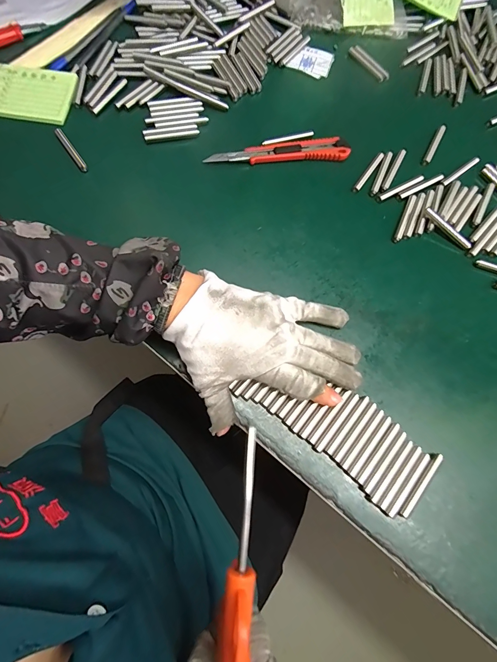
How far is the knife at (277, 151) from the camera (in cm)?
34.7
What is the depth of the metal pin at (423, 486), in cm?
26.0
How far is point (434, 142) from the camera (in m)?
0.360
